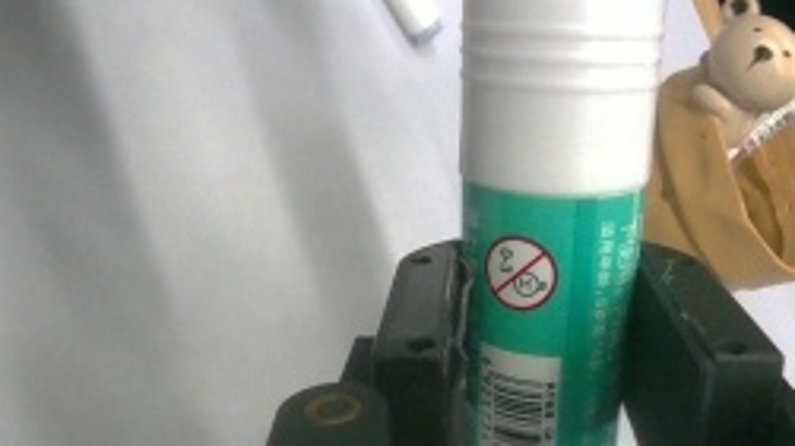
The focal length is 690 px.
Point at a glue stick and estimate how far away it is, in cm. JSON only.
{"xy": [559, 30], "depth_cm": 7.8}
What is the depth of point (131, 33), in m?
0.170
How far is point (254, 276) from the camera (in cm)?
17.3
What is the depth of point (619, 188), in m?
0.086
